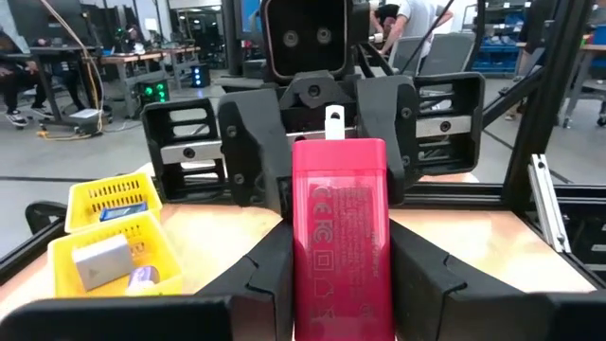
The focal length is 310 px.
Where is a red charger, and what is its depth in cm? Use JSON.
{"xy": [344, 313], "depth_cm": 8.2}
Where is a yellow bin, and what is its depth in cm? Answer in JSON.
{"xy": [127, 189], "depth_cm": 52.3}
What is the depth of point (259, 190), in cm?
15.1
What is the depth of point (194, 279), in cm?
38.0
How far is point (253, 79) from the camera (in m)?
0.969
